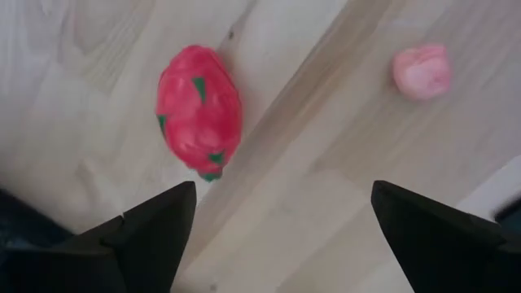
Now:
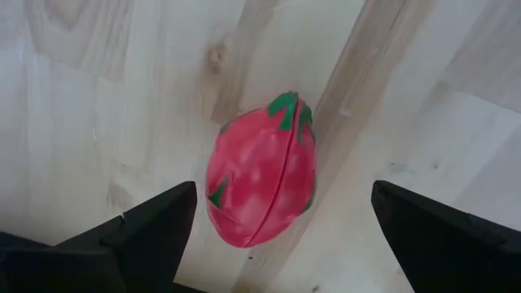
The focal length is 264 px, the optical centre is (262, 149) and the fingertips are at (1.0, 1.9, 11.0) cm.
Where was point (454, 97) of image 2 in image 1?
[328, 173]
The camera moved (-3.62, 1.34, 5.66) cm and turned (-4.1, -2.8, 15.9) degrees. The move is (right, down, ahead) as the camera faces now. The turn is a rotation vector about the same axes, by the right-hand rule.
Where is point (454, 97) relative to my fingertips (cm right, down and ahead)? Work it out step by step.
Match in image 1: (328, 173)
Lens distortion: small
Without the rotation = (328, 173) rotated by (4.1, 2.8, -15.9) degrees = (343, 133)
Parallax in x = 343 − 454 = -111 px
Pixels from centre = 343 − 262 = 81 px
Depth = (focal length × move right − pixels from centre × move ahead) / parallax = (264 × (-3.62) − 81 × 5.66) / (-111) = (-955.68 − 458.46) / (-111) = -1414.14 / (-111) = 12.7 cm
Right of the camera ≈ 9.4 cm
Down from the camera ≈ -2.5 cm
From the fingertips = (right, down, depth) − fingertips = (9.4, -2.5, 12.7) − (1.0, 1.9, 11.0) = (8.4, -4.4, 1.7) cm
Is that point where the fingertips would close? no
